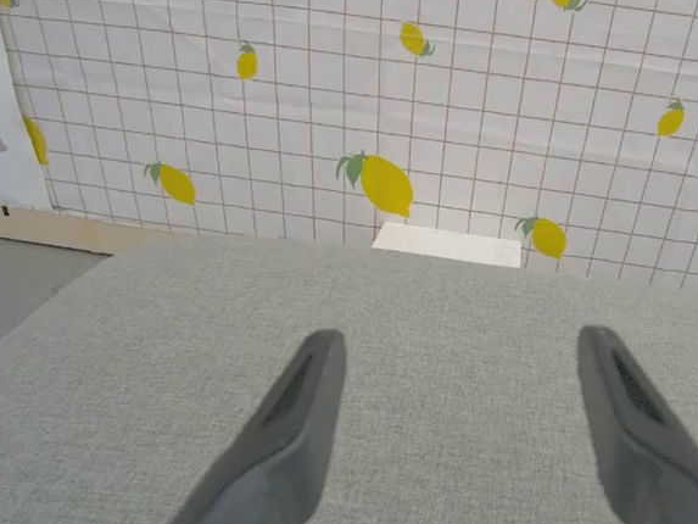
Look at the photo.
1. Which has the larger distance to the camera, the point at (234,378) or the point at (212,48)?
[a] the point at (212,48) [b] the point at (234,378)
[a] the point at (212,48)
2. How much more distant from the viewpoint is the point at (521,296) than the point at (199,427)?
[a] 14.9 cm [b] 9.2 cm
[b] 9.2 cm
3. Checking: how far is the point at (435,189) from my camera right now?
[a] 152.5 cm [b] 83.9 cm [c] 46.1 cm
[b] 83.9 cm
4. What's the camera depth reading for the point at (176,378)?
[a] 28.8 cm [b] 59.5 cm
[a] 28.8 cm
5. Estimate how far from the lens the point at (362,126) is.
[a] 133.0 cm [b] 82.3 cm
[b] 82.3 cm
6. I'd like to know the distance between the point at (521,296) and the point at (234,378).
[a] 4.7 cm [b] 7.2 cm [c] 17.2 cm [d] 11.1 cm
[c] 17.2 cm
